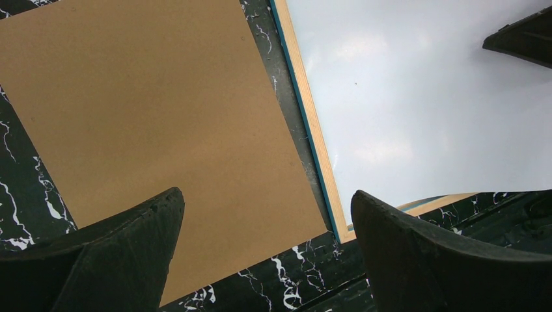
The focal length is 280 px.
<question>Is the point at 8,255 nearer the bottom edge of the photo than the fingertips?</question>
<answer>Yes</answer>
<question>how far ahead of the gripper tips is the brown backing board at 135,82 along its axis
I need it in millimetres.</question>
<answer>216 mm</answer>
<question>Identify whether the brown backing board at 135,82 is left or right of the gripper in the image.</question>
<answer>Left</answer>
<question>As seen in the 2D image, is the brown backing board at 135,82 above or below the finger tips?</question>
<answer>Above</answer>
